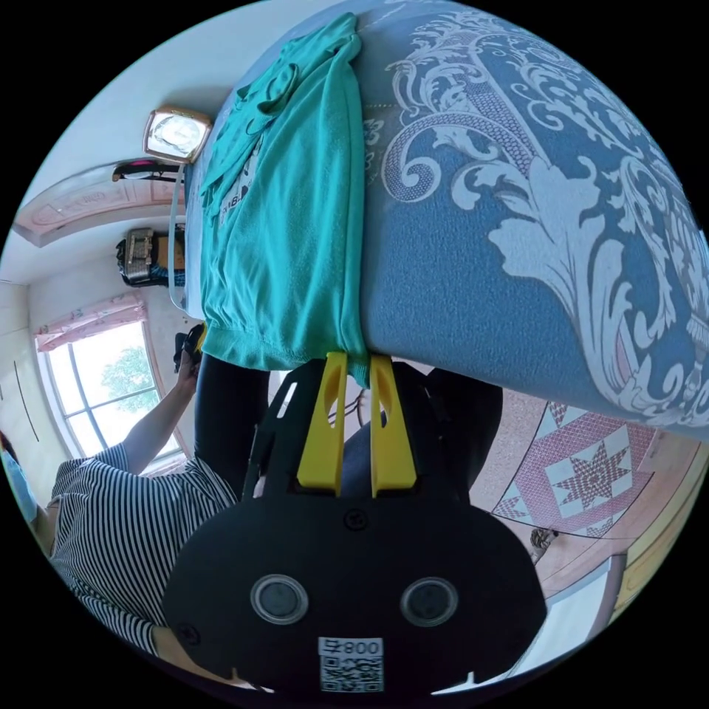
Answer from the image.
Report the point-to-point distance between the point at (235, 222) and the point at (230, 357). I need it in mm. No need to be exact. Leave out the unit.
295

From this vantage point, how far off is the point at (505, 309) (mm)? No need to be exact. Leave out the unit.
108

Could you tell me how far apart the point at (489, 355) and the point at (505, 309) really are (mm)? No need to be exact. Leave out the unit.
35

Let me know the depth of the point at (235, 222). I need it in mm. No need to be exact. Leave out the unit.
291

